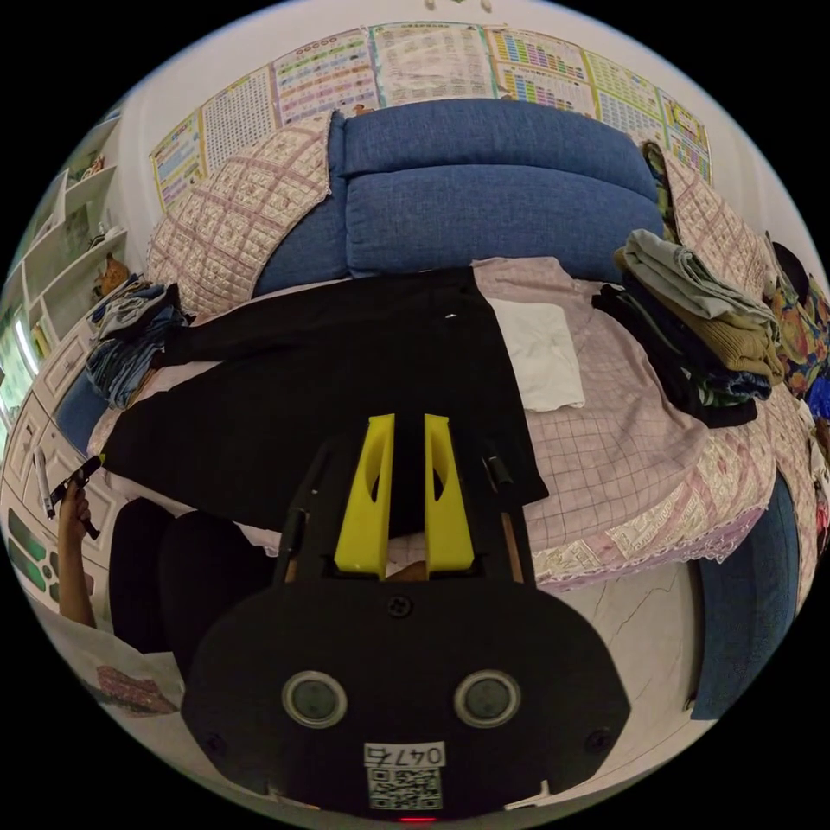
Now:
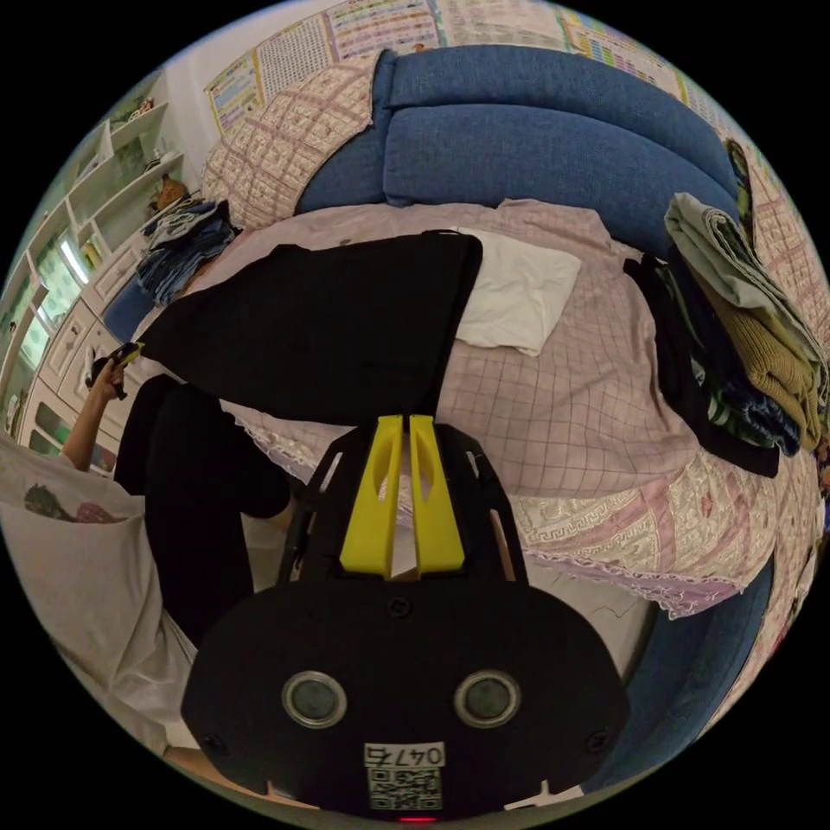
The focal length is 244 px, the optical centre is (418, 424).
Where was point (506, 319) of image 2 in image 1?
[552, 381]
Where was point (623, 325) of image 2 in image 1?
[620, 357]
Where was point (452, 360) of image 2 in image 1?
[530, 431]
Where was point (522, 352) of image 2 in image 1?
[574, 406]
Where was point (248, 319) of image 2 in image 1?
[253, 422]
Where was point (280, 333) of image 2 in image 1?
[314, 436]
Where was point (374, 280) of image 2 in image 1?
[414, 362]
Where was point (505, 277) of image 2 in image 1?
[525, 341]
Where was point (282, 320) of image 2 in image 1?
[308, 420]
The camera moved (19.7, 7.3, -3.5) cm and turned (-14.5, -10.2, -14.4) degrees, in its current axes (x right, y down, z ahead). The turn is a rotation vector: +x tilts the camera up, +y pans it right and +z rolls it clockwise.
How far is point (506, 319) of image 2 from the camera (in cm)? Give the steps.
Same point in image 1: (552, 381)
Lens distortion: too large to triangulate
Estimated depth ≈ 37.2 cm
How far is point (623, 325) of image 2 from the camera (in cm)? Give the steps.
Same point in image 1: (620, 357)
Lens distortion: too large to triangulate
Estimated depth ≈ 37.1 cm
